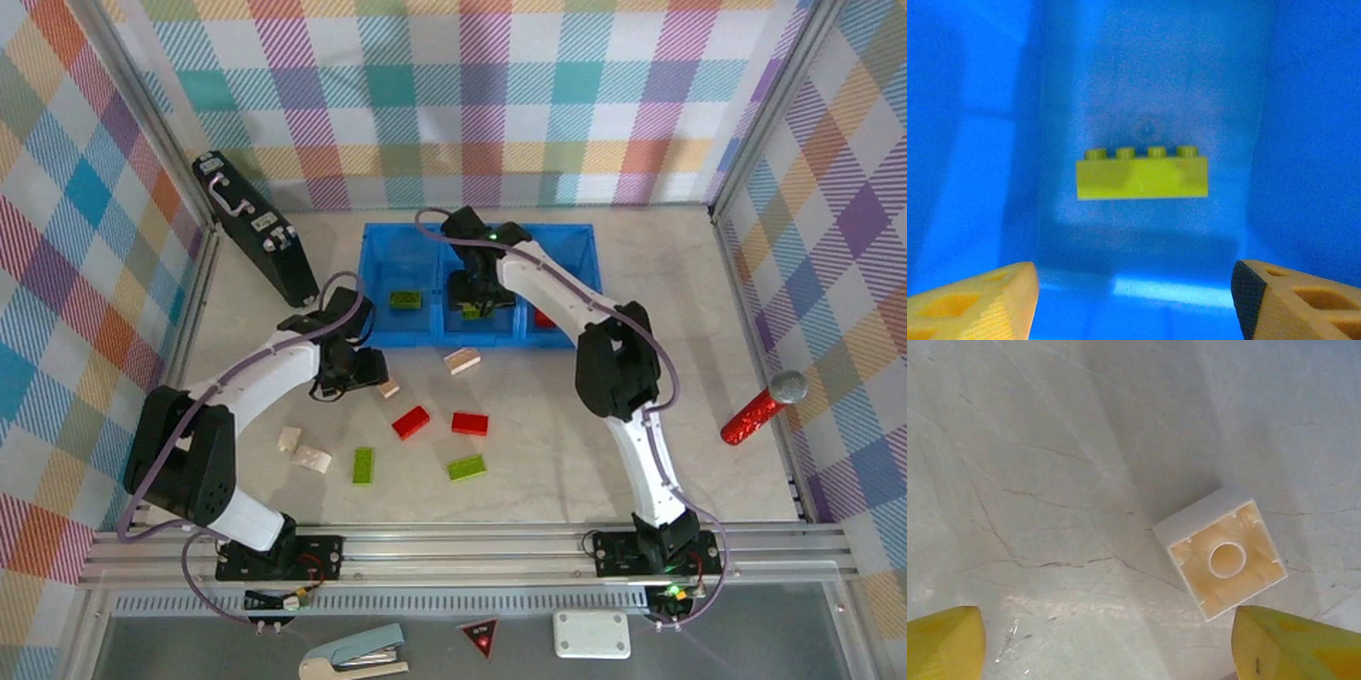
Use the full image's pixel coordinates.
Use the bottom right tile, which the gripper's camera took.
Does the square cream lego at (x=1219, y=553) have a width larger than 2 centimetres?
yes
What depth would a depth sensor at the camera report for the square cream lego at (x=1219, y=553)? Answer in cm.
roughly 13.0 centimetres
